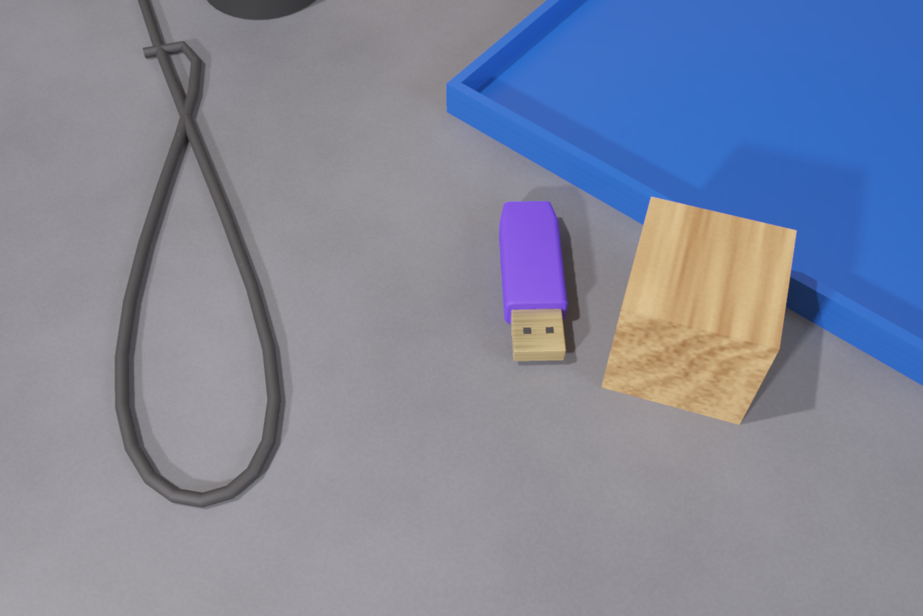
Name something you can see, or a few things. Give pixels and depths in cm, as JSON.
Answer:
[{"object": "plug", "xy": [533, 280], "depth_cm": 22.5}]

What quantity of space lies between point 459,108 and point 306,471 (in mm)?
115

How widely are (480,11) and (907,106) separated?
13.1cm

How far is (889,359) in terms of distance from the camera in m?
0.220

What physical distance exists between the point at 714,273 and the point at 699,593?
6.6cm

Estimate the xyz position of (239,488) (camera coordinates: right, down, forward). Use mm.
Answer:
(-48, 39, 201)

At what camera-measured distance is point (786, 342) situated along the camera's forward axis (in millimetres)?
226

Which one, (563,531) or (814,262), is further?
(814,262)

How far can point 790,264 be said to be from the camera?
199 mm

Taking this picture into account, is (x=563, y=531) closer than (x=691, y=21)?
Yes

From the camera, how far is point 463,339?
22.6cm

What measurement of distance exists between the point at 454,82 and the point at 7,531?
0.522 feet

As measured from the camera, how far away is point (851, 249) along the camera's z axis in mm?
238

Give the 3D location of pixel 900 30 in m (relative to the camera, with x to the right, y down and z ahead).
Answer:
(0.135, -0.085, 0.287)

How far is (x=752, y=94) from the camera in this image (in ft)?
0.889

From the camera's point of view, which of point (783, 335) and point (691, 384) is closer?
point (691, 384)

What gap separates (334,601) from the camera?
18.9 centimetres

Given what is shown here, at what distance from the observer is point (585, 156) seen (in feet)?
0.807
